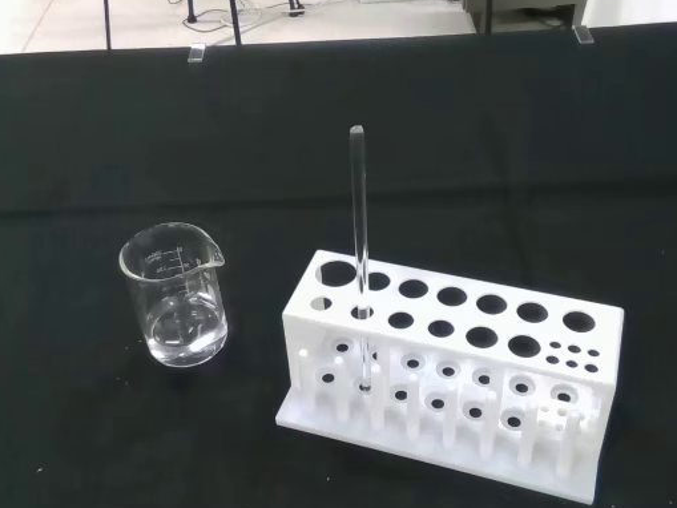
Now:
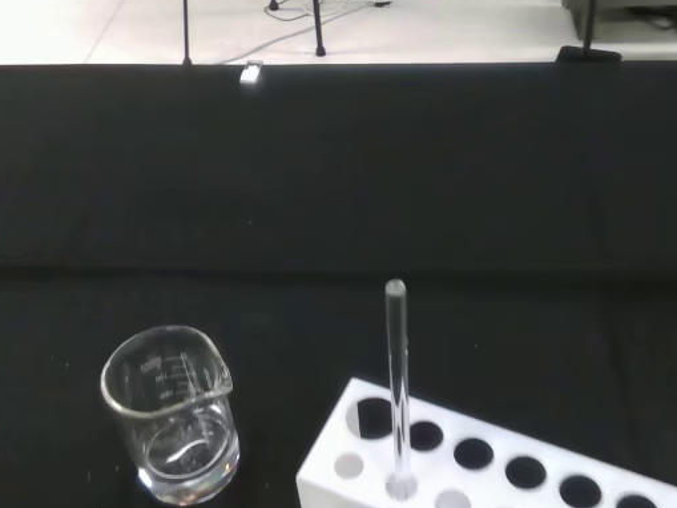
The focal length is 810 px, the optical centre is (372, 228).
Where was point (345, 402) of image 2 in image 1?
[313, 265]
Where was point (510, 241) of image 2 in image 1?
[430, 168]
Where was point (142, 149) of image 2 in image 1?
[109, 117]
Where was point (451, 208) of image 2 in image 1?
[380, 147]
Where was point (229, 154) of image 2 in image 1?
[187, 117]
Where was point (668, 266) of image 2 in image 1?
[554, 178]
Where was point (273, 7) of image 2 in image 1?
[191, 20]
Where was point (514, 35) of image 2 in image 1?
hidden
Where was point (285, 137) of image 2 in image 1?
[234, 101]
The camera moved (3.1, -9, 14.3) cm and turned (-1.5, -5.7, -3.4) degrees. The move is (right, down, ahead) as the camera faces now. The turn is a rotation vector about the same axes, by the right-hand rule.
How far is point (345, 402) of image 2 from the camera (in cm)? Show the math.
In image 1: (313, 265)
Lens distortion: small
Without the rotation = (313, 265) rotated by (1.5, 5.7, 3.4) degrees = (392, 243)
Disparity in y = 243 - 402 = -159 px
Pixels from centre = 243 - 228 = 15 px
Depth = (focal length * move down - pixels from centre * move ahead) / disparity = (810 * (-9) - 15 * 14.3) / (-159) = (-7290 - 214.5) / (-159) = -7504.5 / (-159) = 47.2 cm
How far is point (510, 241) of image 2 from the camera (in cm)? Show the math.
In image 1: (430, 168)
Lens distortion: small
Without the rotation = (430, 168) rotated by (1.5, 5.7, 3.4) degrees = (516, 152)
Disparity in y = 152 - 241 = -89 px
Pixels from centre = 152 - 228 = -76 px
Depth = (focal length * move down - pixels from centre * move ahead) / disparity = (810 * (-9) - (-76) * 14.3) / (-89) = (-7290 - (-1086.8)) / (-89) = -6203.2 / (-89) = 69.7 cm
